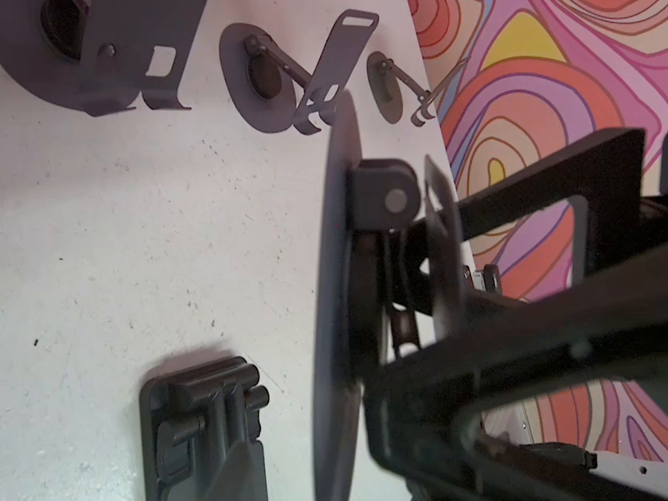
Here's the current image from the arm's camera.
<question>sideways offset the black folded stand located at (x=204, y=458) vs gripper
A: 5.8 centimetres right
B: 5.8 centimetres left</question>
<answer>B</answer>
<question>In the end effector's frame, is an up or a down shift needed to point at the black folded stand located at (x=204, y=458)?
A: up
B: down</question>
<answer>B</answer>
